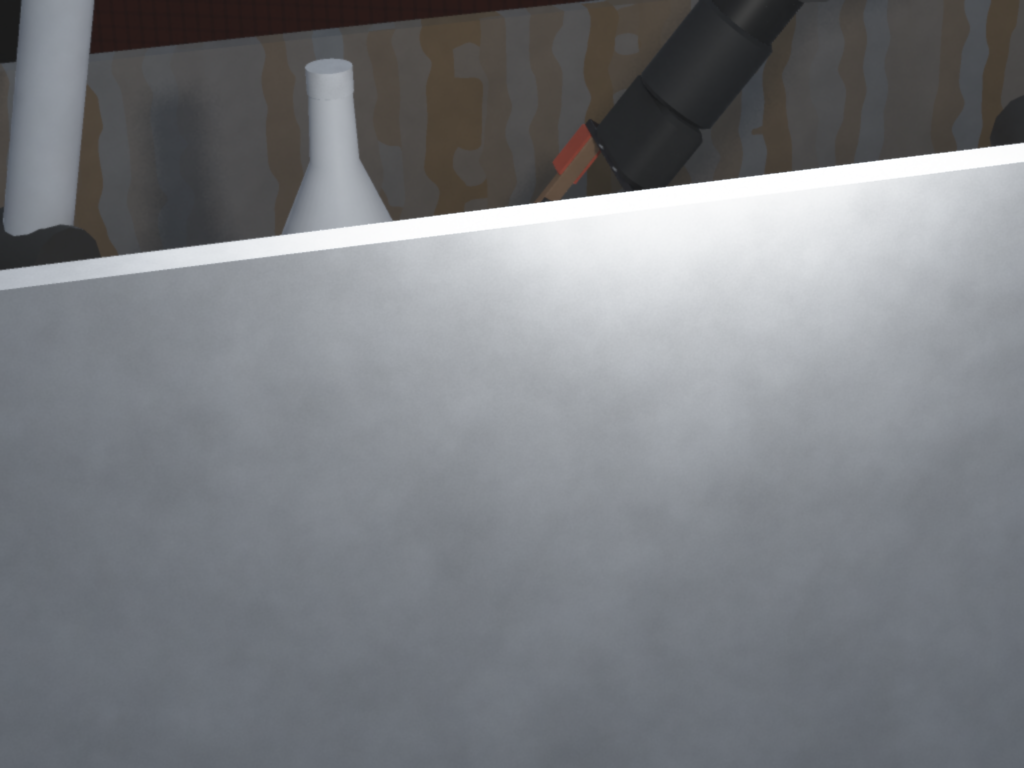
Q1. Could you tell me how far apart the spot at pixel (597, 169) and the spot at pixel (828, 389) really are (m)? Answer in a sentence.
A1. The Euclidean distance from the spot at pixel (597, 169) to the spot at pixel (828, 389) measures 1.10 metres.

Q2. Find the depth of the spot at pixel (725, 87). [m] Answer in a sentence.
A2. The distance from the camera to the spot at pixel (725, 87) is 1.62 metres.

Q3. What distance is there between the spot at pixel (589, 138) and the spot at pixel (725, 87) (m)? Answer in a sentence.
A3. The direct distance between the spot at pixel (589, 138) and the spot at pixel (725, 87) works out to 0.13 metres.

